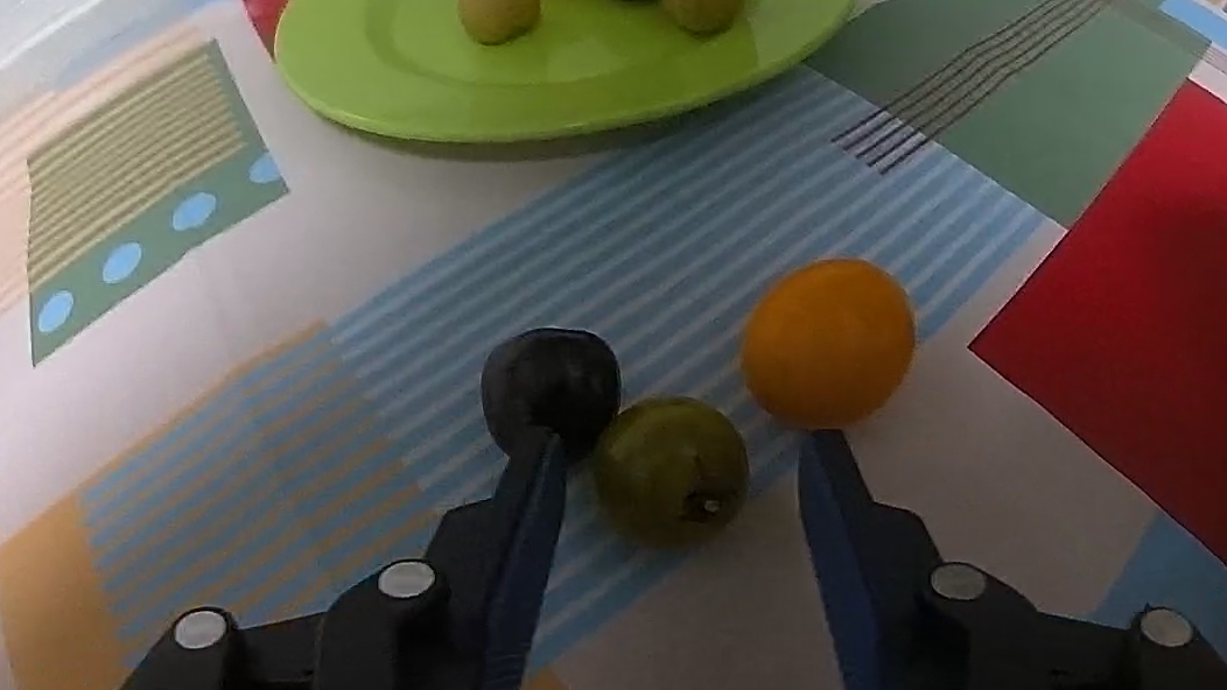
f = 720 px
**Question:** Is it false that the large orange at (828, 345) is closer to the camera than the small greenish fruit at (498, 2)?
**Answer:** no

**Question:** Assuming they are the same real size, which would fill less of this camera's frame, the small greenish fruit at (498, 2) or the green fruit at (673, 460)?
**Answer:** the small greenish fruit

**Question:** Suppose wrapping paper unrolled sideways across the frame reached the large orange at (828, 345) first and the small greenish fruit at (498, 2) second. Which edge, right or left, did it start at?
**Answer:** right

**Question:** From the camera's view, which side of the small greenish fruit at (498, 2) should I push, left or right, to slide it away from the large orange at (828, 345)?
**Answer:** right

